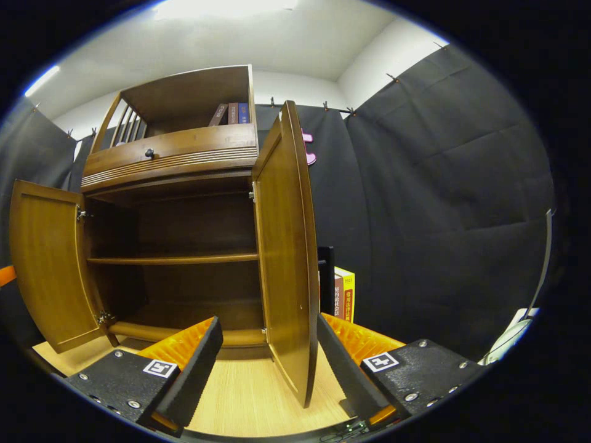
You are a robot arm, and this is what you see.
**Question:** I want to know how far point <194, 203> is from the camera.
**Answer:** 0.739 m

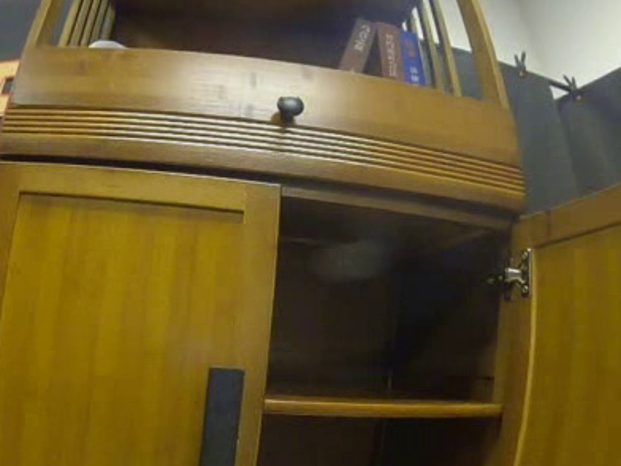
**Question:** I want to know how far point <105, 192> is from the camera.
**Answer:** 0.429 m

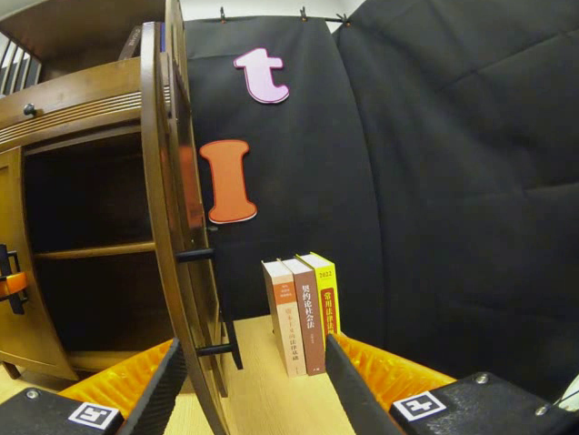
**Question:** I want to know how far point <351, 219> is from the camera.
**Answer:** 1.098 m

